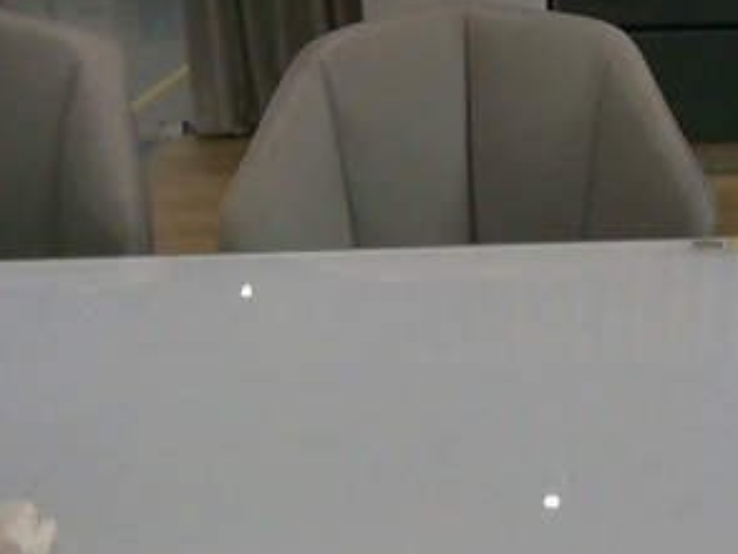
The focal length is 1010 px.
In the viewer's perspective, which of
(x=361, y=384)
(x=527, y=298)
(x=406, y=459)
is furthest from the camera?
(x=527, y=298)

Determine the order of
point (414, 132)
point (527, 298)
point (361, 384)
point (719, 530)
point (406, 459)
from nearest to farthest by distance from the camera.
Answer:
point (719, 530), point (406, 459), point (361, 384), point (527, 298), point (414, 132)

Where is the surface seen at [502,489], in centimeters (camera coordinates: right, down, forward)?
(7.6, 12.1, 55.8)

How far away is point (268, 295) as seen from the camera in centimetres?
83.3

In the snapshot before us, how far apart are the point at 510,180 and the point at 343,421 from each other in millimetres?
460

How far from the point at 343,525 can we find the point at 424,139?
570 mm

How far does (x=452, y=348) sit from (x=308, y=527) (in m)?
0.220

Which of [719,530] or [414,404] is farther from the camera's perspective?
[414,404]

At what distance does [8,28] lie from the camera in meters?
1.131

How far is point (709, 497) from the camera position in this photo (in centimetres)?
53.1

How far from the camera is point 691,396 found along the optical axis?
0.633 m

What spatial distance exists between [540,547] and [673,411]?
164 millimetres

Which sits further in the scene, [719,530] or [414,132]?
[414,132]

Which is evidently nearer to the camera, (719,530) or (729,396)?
(719,530)

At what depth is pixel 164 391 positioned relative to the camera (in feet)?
2.300

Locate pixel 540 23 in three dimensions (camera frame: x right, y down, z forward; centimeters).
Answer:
(17.4, -25.3, 102.9)

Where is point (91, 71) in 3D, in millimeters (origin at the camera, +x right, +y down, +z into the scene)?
(-277, -205, 1094)

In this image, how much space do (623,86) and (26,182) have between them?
2.050ft

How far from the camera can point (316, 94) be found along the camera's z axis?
1.030 metres

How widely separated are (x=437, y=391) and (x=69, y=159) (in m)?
0.566

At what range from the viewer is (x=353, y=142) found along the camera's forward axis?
1041 millimetres

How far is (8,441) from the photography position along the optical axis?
651 millimetres

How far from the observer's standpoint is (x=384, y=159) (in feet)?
3.419
